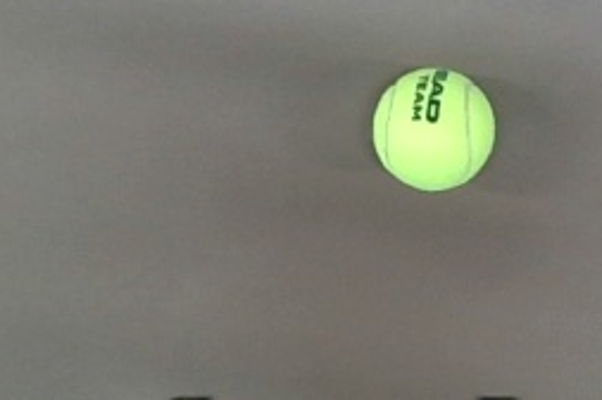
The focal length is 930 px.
open gripper how much for the yellow-green tennis ball seen at (431, 122)? Tell me briefly.
Answer: Something like 6.1 centimetres.
